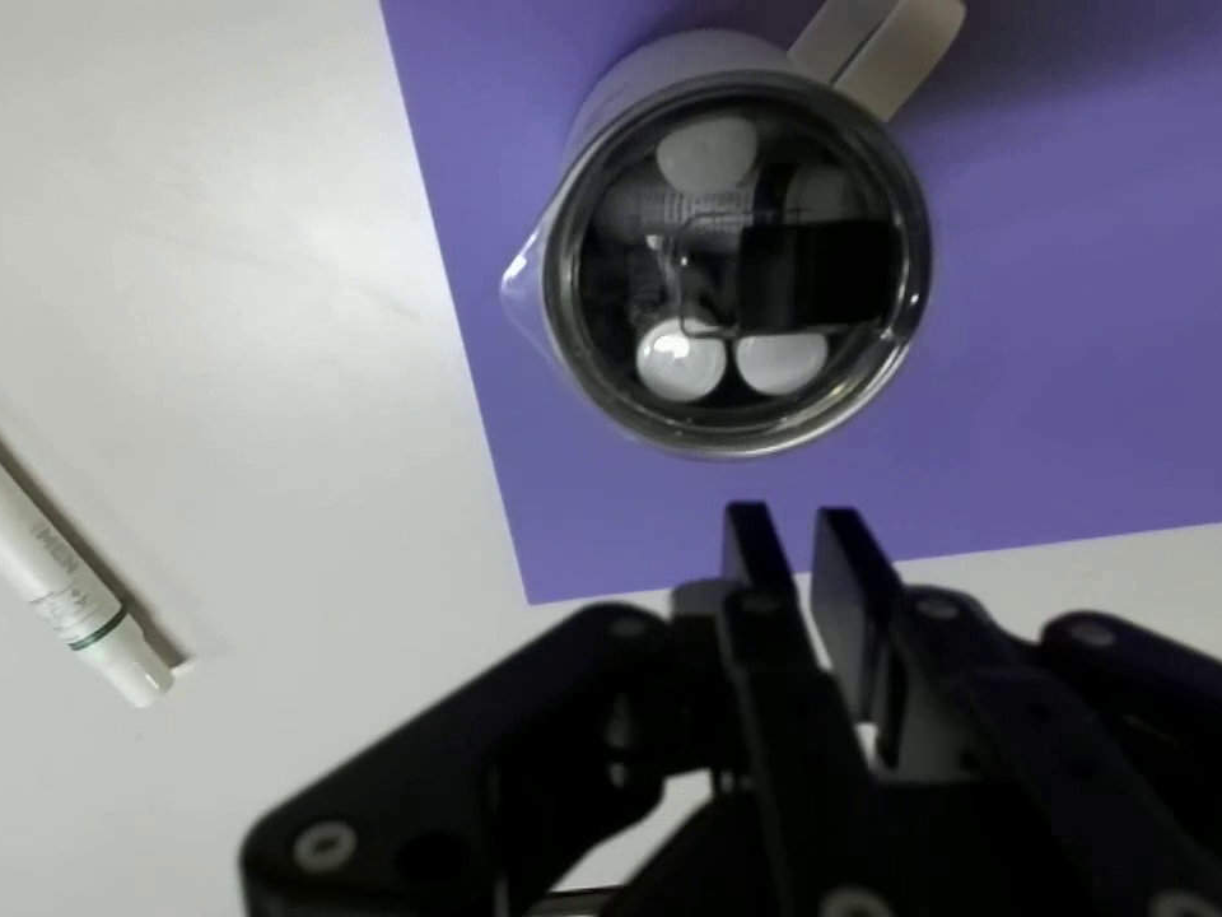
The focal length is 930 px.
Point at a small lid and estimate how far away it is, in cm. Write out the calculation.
Position in the image: (122, 657)
Endpoints: (104, 635), (152, 703)
Size in the image = √((152 − 104)² + (703 − 635)²) = 83 px
True size ≈ 3.3 cm
Distance from the camera = focal length × true size ÷ size in the image = 930 × 3.3 ÷ 83 = 37.0 cm
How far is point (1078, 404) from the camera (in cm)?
32.5
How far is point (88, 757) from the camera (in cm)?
40.5
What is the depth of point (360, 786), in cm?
9.1
